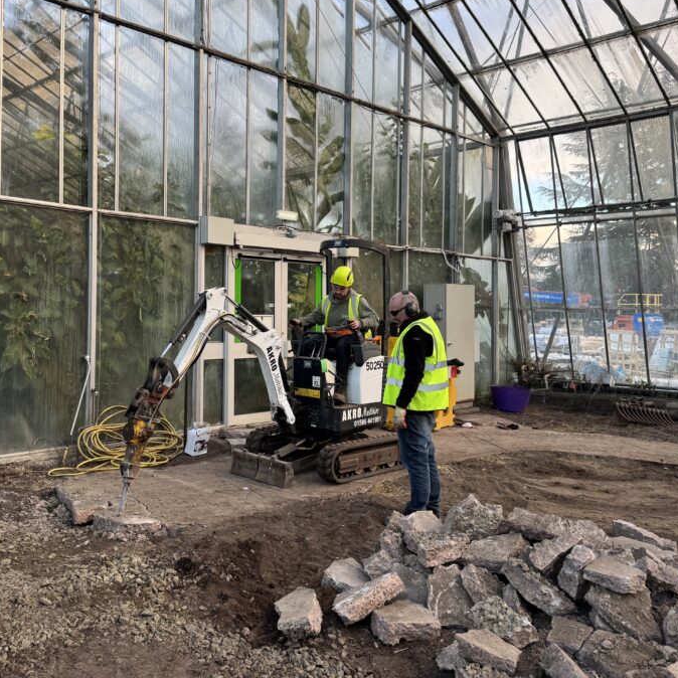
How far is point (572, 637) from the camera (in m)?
3.549
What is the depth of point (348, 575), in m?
4.234
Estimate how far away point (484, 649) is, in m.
3.328
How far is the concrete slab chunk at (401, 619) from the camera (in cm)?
367.2
